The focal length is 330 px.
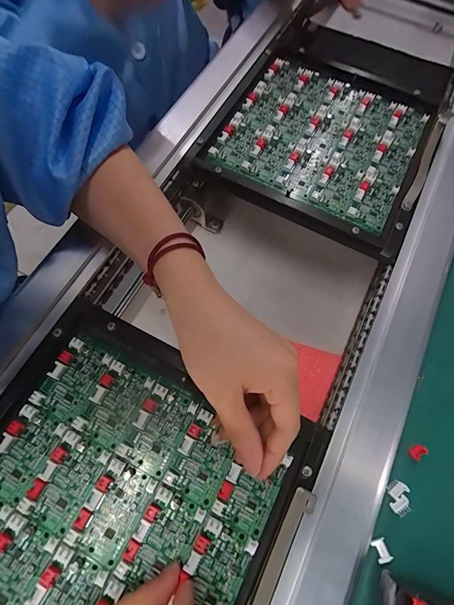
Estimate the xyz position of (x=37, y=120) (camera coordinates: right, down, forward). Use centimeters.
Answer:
(-12.6, -12.1, 21.7)

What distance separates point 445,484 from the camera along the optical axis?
25.99 inches

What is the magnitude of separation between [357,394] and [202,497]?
0.401m

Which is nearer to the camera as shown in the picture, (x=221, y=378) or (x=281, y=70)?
(x=221, y=378)

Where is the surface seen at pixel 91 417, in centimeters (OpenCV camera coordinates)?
(-10.3, 8.8, 25.2)

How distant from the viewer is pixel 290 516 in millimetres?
221

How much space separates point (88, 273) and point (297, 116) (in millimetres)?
264

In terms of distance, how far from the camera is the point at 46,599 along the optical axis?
0.213m

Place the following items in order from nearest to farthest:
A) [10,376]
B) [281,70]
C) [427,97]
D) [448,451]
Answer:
1. [10,376]
2. [427,97]
3. [281,70]
4. [448,451]

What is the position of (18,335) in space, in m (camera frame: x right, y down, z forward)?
(-0.182, 0.029, 0.287)

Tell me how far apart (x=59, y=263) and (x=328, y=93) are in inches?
12.39

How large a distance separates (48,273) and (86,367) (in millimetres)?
95

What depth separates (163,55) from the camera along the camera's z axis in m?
0.441

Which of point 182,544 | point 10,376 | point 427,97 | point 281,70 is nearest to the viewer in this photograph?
point 182,544

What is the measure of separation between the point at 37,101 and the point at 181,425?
245mm

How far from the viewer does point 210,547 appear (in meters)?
0.223

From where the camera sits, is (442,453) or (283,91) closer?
(283,91)

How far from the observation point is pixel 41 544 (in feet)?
0.733

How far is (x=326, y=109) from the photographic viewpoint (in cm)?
32.9

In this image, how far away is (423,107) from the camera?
32.3 centimetres

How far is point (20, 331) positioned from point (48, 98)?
0.187 metres

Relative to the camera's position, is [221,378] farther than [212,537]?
No

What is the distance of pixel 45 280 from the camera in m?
0.292
